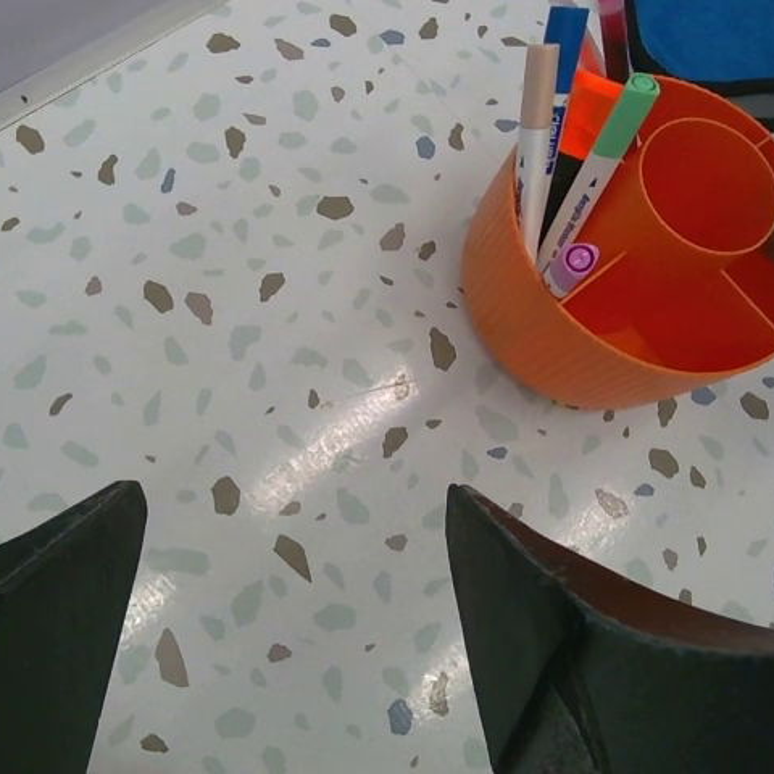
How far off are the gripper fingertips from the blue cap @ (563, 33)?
Approximately 19.0 centimetres.
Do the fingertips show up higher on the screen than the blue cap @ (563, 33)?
No.
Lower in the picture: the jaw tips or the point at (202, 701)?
The point at (202, 701).
